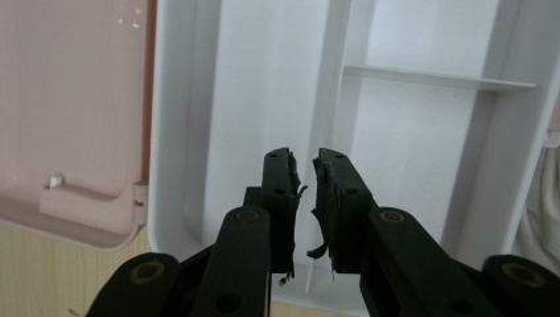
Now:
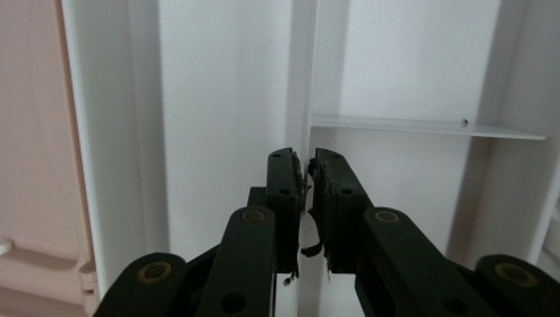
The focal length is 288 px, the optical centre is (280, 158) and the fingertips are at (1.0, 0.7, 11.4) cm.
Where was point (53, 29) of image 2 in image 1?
out of view
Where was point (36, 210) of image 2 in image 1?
[88, 148]
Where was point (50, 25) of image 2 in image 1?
out of view
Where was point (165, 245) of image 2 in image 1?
[202, 181]
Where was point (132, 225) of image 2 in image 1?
[179, 155]
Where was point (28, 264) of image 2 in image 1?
[76, 195]
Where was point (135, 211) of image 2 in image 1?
[182, 145]
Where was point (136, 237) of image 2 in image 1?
[181, 166]
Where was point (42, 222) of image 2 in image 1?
[92, 159]
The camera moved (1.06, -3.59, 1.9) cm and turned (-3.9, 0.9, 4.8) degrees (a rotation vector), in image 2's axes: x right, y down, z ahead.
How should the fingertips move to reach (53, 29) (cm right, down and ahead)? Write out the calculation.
Same point in image 1: out of view, so can't triangulate
Depth by eye ≈ 12.2 cm
Right of the camera = (x - centre x) × depth / focal length = (53 - 280) × 12.2 / 288 = -9.6 cm
Down from the camera = (y - centre y) × depth / focal length = (29 - 158) × 12.2 / 288 = -5.5 cm
From the fingertips = (right, down, depth) - fingertips = (-9.6, -5.5, 12.2) - (1.0, 0.7, 11.4) = (-10.6, -6.2, 0.8) cm
Is that point where the fingertips would close? no
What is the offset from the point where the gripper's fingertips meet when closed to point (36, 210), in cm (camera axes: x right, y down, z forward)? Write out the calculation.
Same point in image 1: (88, 148)
Lens distortion: small
Corrected for the turn = (88, 148) rotated by (3.9, -0.9, -4.8) degrees = (80, 145)
Parallax in y = 145 - 210 = -65 px
Pixels from centre = 145 - 158 = -13 px
Depth = (focal length × move down - pixels from centre × move ahead) / parallax = (288 × (-3.59) - (-13) × 1.9) / (-65) = (-1033.92 - (-24.7)) / (-65) = -1009.22 / (-65) = 15.5 cm
Right of the camera ≈ -13.3 cm
Down from the camera ≈ 2.8 cm
From the fingertips = (right, down, depth) - fingertips = (-13.3, 2.8, 15.5) - (1.0, 0.7, 11.4) = (-14.3, 2.1, 4.1) cm
Is that point where the fingertips would close? no
